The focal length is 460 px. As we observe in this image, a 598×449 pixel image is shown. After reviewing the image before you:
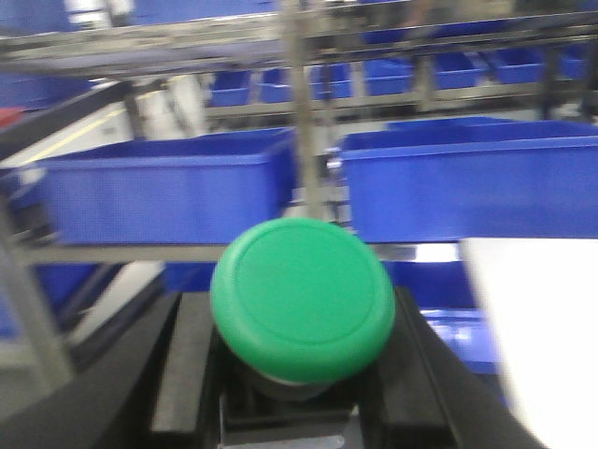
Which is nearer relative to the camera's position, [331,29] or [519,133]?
[331,29]

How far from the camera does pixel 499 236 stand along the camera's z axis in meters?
0.80

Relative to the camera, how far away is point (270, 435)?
117mm

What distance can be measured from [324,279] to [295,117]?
0.71m

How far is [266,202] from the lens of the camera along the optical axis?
0.85 m

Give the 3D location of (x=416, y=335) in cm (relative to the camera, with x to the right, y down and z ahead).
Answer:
(2.6, 2.7, 9.5)

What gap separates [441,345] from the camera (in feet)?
0.32

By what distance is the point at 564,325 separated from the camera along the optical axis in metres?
0.53

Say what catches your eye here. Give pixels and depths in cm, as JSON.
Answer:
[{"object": "green button", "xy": [301, 297], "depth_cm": 8.7}]

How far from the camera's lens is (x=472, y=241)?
0.71 metres

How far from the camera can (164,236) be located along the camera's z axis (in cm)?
91.3

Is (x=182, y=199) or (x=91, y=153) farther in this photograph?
(x=91, y=153)

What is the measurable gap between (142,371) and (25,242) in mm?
1031

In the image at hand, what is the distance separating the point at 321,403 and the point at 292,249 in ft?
0.12

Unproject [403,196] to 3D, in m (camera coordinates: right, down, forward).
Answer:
(0.204, -0.013, 0.809)

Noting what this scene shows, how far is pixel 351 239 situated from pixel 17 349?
4.221 feet

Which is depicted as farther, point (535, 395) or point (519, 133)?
point (519, 133)

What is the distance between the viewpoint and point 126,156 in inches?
46.88
